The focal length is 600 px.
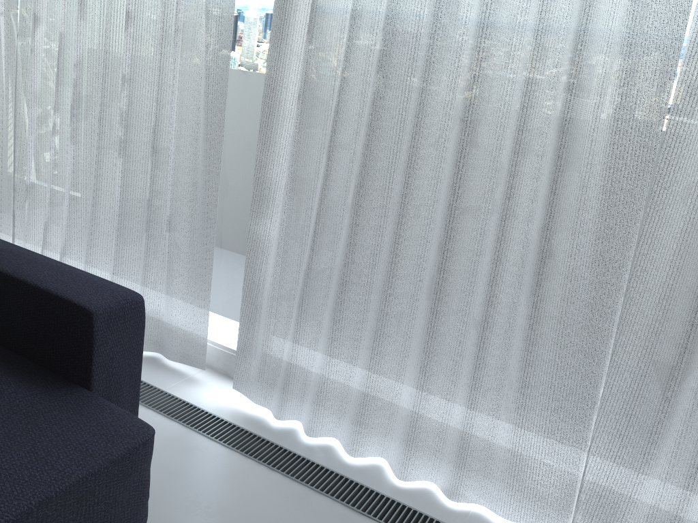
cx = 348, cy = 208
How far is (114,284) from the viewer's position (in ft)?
5.34

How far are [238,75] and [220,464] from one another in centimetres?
126

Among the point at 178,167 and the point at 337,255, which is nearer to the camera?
the point at 337,255

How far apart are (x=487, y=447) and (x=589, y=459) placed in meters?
0.27

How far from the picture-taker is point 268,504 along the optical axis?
5.25 feet

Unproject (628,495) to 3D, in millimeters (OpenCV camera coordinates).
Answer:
(685, 705, 1473)

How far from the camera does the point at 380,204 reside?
1.74 m

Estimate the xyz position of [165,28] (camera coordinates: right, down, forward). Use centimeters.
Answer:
(-64, -62, 209)

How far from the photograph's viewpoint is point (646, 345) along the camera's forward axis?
1455mm

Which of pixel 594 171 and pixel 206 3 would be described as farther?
pixel 206 3

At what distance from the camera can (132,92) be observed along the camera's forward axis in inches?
85.5

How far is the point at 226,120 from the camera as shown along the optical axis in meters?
2.15

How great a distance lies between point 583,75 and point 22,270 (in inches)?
59.8

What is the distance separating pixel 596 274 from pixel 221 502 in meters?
1.13

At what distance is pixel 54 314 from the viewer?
1.52m

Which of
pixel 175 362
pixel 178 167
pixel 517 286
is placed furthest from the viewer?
pixel 175 362

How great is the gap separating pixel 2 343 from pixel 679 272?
1.75 meters

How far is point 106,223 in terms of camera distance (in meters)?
2.37

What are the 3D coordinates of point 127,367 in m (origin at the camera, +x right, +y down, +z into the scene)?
(-0.58, 0.42, 1.58)

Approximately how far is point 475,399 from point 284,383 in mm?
628

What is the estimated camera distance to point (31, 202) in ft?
8.24

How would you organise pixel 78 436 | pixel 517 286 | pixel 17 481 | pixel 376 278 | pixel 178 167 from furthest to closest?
pixel 178 167 → pixel 376 278 → pixel 517 286 → pixel 78 436 → pixel 17 481

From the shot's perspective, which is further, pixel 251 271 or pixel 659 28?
pixel 251 271
